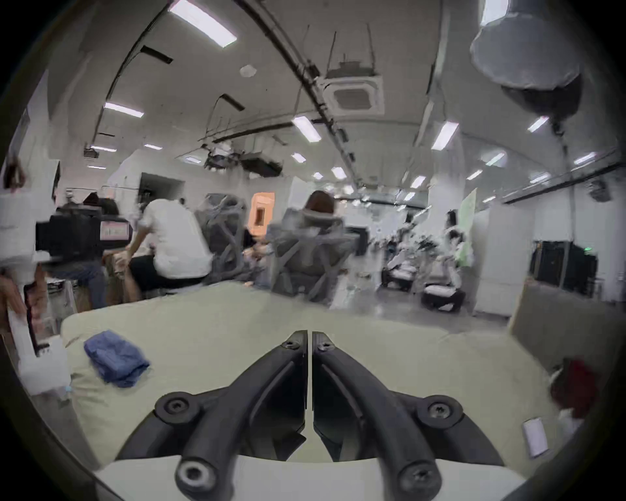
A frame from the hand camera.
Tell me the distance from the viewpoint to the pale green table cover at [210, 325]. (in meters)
0.667
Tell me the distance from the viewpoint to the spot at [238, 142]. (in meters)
6.051
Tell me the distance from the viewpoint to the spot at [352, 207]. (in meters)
7.263
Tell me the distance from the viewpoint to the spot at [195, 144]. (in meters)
5.233
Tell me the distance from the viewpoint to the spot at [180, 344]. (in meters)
0.485
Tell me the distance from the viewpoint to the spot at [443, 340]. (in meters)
0.700
